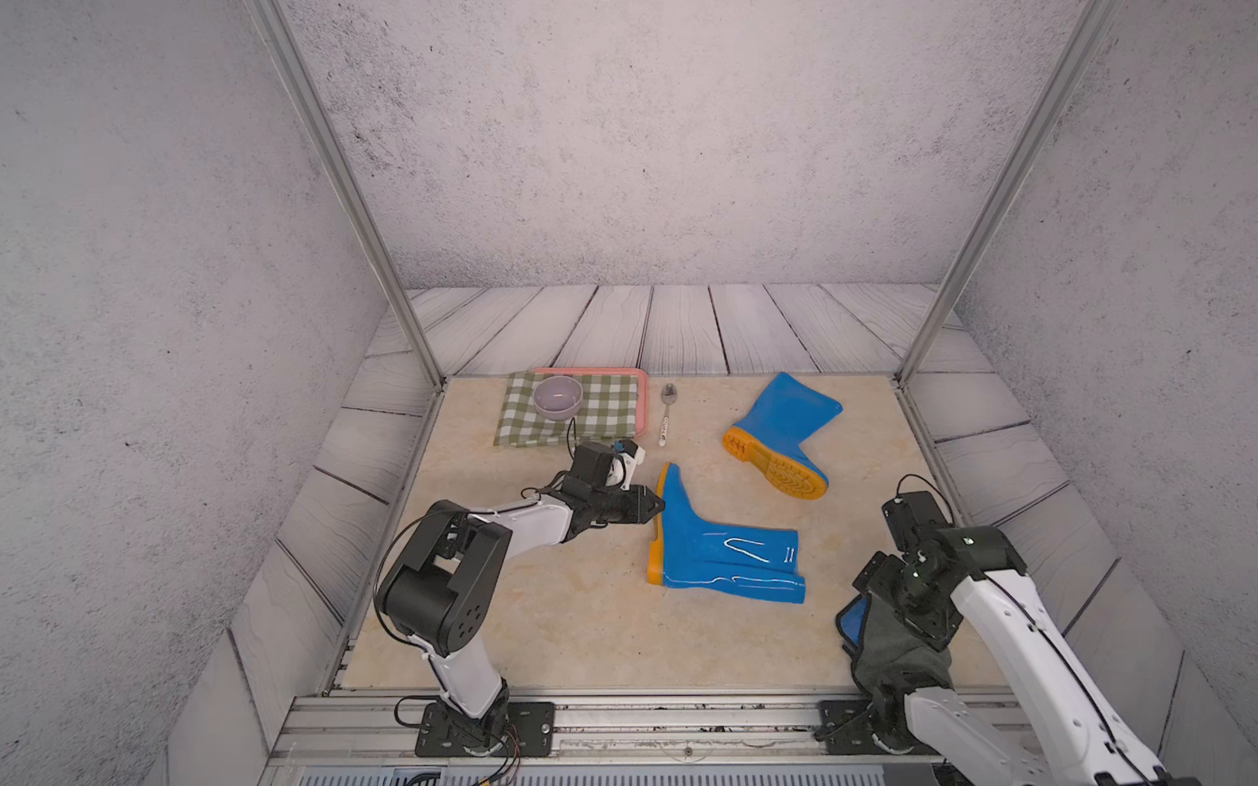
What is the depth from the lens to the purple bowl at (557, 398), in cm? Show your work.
Edge pixels: (532, 398), (582, 398)
True span ≈ 11.4 cm
Span in the image = 582 − 532 = 50 px
Focal length ≈ 490 px
Depth = focal length × true span / span in the image = 490 × 11.4 / 50 = 111.7 cm
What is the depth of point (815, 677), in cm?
79.9
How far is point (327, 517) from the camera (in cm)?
84.4
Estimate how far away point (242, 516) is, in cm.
66.7
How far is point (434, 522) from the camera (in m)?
0.513
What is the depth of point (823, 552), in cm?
93.6
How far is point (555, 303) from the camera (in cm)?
111.1
